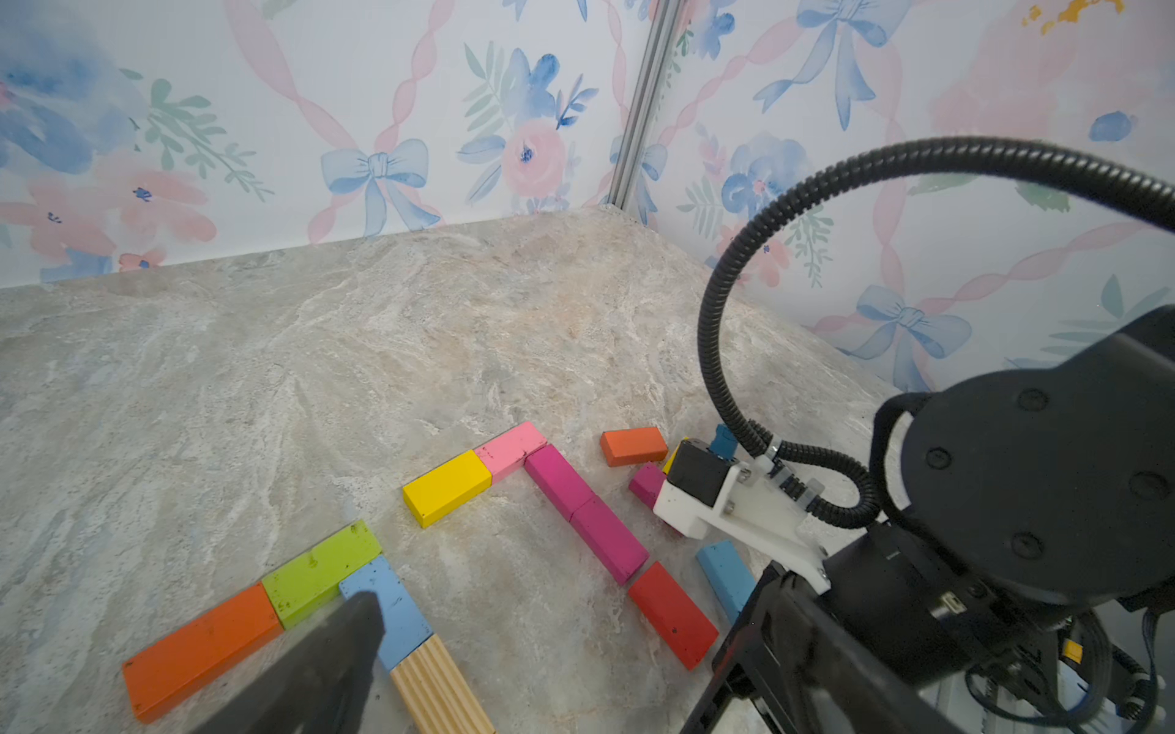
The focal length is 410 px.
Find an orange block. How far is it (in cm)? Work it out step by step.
Position in the image: (185, 661)
Endpoints: (183, 627), (215, 677)
Apparent size = sqrt((215 - 183)**2 + (677 - 627)**2) = 59 px
True size ~ 3.1 cm
Distance = focal length * true size / apparent size = 410 * 3.1 / 59 = 21.5 cm
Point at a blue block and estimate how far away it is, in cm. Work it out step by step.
Position in the image: (406, 625)
Endpoints: (358, 570), (411, 653)
Apparent size = sqrt((411 - 358)**2 + (653 - 570)**2) = 98 px
True size ~ 5.7 cm
Distance = focal length * true size / apparent size = 410 * 5.7 / 98 = 23.8 cm
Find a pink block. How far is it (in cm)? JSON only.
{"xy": [614, 544], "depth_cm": 30.5}
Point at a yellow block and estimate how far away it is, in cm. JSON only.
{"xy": [459, 480], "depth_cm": 31.1}
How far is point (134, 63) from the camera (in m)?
0.357
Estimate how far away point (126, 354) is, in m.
0.338
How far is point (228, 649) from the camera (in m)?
0.214
